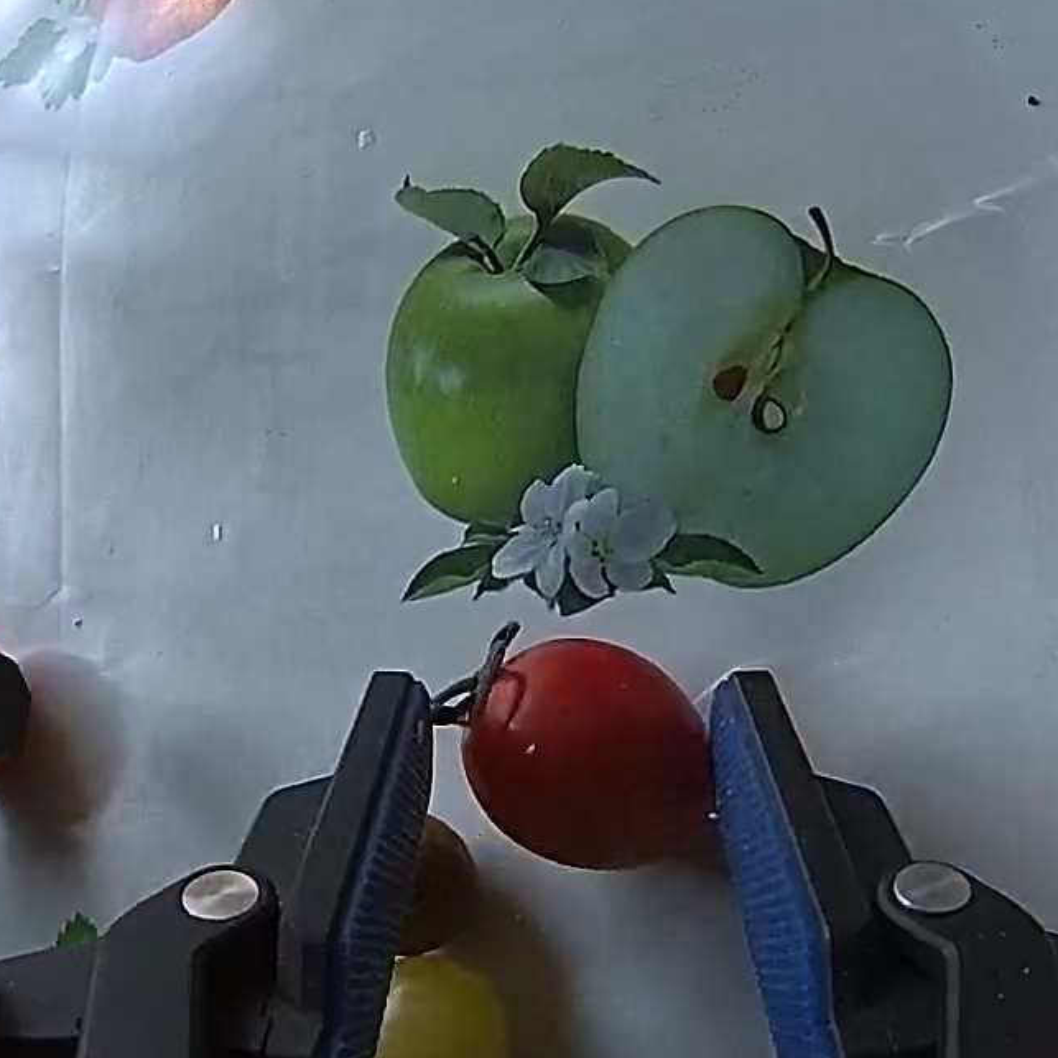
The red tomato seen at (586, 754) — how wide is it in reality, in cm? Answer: 2.8 centimeters wide.
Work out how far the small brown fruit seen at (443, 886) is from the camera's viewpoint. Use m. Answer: Its depth is about 0.132 meters.
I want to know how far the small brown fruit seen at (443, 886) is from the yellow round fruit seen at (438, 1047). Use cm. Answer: My estimate is 2.4 centimeters.
